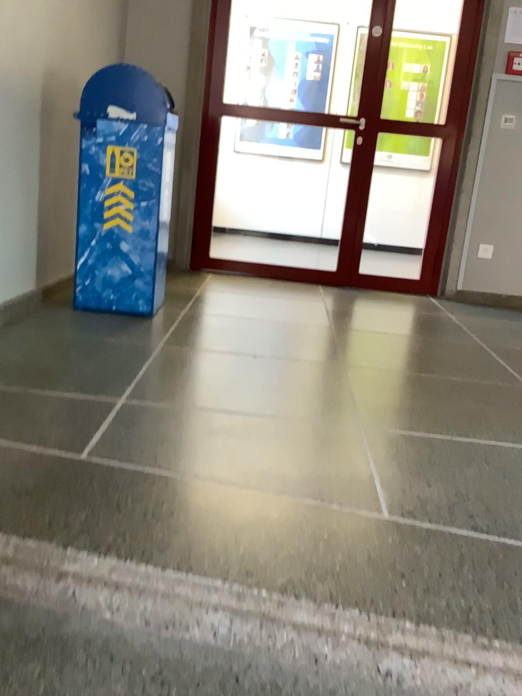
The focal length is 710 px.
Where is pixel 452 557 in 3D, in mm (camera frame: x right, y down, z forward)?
(390, 426, 1473)

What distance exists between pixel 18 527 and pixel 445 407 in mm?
1481

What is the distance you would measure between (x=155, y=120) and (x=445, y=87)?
7.38 ft

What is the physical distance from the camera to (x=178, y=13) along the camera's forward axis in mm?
4386

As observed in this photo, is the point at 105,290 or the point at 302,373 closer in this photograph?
the point at 302,373

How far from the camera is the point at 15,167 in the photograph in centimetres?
285

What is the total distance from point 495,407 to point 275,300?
5.67ft

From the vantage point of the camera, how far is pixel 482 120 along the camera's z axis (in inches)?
174

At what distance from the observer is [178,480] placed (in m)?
1.68

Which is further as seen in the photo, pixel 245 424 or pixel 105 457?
pixel 245 424

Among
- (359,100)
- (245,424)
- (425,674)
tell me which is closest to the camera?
(425,674)

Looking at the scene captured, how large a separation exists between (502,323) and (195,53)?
2500 millimetres

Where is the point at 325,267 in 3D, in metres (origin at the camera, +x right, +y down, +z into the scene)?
(0.44, -0.55, 4.88)

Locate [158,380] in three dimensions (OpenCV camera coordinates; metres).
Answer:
(-0.34, 0.11, 2.36)

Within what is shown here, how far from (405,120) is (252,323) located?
2.19m

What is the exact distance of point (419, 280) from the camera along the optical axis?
473cm

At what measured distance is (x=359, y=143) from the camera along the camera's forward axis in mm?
4457

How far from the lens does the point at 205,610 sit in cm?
137

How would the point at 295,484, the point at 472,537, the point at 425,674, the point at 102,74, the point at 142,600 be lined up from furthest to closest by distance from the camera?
the point at 102,74, the point at 295,484, the point at 472,537, the point at 142,600, the point at 425,674

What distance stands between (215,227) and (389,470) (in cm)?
319

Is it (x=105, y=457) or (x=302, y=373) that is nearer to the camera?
(x=105, y=457)

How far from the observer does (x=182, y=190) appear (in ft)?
15.2

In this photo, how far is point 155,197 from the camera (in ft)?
10.6
